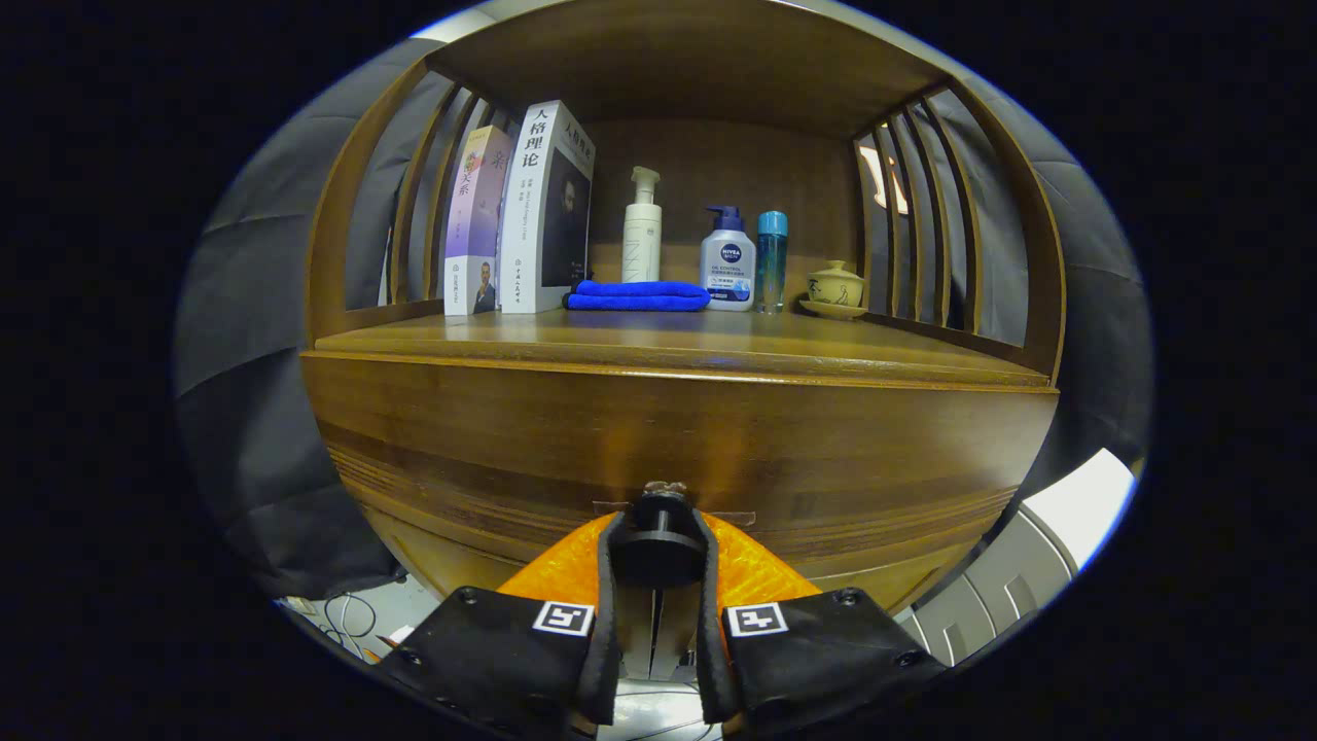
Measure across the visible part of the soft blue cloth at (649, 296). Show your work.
True size ≈ 13.4 cm
Edges: (568, 296), (710, 296)
Apparent size = 710 - 568 = 142 px
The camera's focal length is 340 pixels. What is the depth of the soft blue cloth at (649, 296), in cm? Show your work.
Distance from the camera = focal length · true size / apparent size = 340 · 13.4 / 142 = 32.1 cm
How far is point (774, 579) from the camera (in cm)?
8.4
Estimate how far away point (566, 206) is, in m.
0.305
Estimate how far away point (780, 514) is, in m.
0.144
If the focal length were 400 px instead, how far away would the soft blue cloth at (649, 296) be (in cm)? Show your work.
Distance from the camera = focal length · true size / apparent size = 400 · 13.4 / 142 = 37.7 cm
